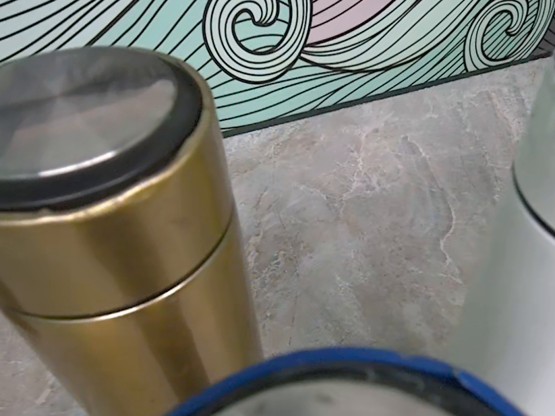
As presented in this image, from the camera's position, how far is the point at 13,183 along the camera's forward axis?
0.303 ft

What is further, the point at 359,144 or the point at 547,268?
the point at 359,144

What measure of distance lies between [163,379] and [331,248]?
26.2cm

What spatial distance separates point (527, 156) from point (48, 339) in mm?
123

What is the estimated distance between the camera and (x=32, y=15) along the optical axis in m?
0.43

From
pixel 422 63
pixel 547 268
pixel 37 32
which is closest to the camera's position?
pixel 547 268

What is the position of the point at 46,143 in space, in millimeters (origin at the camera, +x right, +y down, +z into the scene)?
(-44, -11, 99)

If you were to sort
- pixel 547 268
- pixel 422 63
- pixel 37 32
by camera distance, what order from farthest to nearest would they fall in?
pixel 422 63 > pixel 37 32 > pixel 547 268

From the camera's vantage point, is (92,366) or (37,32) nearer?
(92,366)

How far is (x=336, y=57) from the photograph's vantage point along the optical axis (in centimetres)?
53.4

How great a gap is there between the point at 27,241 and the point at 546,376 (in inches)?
5.34

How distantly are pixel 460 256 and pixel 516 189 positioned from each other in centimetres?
26.1

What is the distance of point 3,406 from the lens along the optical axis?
0.30 metres

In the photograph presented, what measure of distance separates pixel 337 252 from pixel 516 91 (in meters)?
0.32

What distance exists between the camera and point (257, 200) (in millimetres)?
424

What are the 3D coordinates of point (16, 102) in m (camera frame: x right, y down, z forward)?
(-0.054, -0.020, 0.109)

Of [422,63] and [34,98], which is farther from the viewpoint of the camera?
[422,63]

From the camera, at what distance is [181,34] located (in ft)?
1.55

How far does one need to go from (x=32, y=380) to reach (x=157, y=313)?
0.26 m

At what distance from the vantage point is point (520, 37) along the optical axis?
59.7cm

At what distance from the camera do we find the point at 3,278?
98 mm

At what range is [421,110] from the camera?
0.51 m

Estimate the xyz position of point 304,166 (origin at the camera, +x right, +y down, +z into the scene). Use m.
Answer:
(0.029, -0.036, 0.453)
